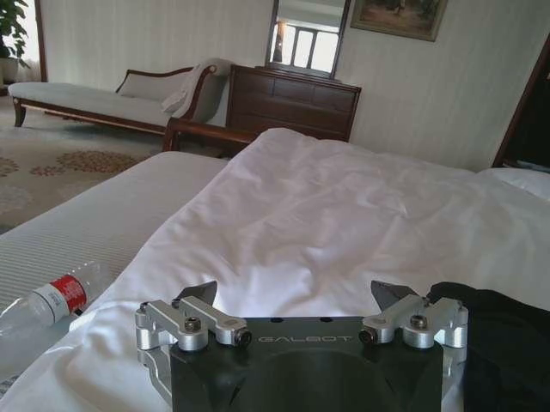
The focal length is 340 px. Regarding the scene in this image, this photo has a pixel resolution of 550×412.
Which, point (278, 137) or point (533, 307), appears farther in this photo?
point (278, 137)

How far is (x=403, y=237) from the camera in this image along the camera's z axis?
0.69 metres

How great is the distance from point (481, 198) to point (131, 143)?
3.04 meters

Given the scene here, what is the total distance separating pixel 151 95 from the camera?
3432mm

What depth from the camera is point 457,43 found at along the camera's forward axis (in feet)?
10.27

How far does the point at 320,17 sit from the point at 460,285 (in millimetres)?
3316

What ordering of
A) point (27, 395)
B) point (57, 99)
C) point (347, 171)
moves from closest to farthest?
point (27, 395)
point (347, 171)
point (57, 99)

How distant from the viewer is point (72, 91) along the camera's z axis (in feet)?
10.31

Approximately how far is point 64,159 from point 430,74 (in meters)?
3.32

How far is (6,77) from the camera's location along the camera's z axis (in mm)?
3944

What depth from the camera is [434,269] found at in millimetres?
591

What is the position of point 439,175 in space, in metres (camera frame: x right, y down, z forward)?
(0.626, -0.137, 1.295)

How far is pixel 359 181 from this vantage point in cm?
102.2

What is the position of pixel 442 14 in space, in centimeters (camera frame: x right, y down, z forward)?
(150.5, -179.4, 305.0)

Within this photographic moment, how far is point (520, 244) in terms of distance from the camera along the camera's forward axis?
77.4 centimetres

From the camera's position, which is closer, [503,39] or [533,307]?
[533,307]

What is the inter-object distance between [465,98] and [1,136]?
165.07 inches

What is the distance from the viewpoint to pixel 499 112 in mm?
3305

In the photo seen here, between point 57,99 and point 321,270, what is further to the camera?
point 57,99

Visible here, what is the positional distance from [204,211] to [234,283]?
222 mm

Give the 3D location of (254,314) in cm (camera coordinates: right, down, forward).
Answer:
(-2.7, 12.6, 41.2)

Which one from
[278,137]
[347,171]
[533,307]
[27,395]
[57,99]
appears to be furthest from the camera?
[57,99]

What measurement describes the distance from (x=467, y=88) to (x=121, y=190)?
3.38 meters
